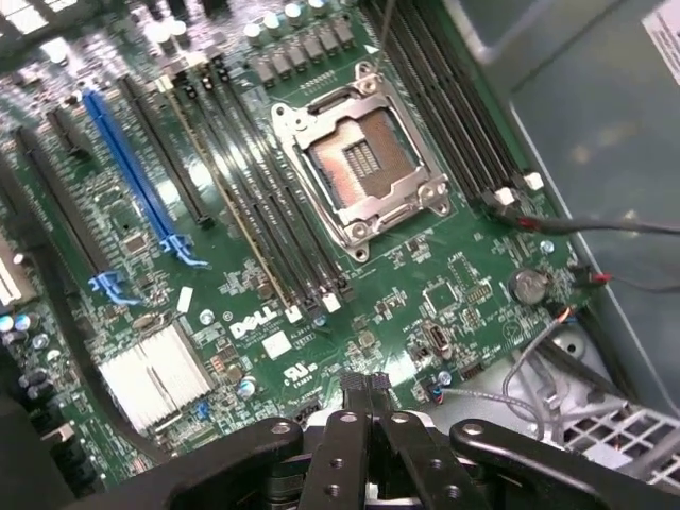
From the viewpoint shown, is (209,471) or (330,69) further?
(330,69)

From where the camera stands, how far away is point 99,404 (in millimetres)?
221

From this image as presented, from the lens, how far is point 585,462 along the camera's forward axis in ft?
0.28

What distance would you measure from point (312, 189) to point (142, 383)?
0.455 ft

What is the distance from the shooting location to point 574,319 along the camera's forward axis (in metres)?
0.27

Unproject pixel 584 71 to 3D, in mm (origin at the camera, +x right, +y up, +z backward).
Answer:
(114, 87, -191)

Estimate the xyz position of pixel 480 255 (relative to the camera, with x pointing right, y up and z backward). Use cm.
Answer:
(8.5, 0.3, -25.1)

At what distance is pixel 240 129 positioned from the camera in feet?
0.78

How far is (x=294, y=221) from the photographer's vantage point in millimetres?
237

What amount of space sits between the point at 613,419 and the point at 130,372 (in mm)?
279

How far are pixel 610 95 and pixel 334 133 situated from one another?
136mm

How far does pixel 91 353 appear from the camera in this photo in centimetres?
22.6

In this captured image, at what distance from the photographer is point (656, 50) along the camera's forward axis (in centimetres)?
15.9

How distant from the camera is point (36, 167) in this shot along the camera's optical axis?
0.22 meters

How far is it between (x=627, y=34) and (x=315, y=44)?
0.497 ft

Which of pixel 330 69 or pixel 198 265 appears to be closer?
pixel 198 265

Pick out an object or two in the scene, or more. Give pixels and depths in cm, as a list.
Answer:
- motherboard [446,286]: 24.8 cm

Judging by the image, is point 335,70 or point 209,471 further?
point 335,70
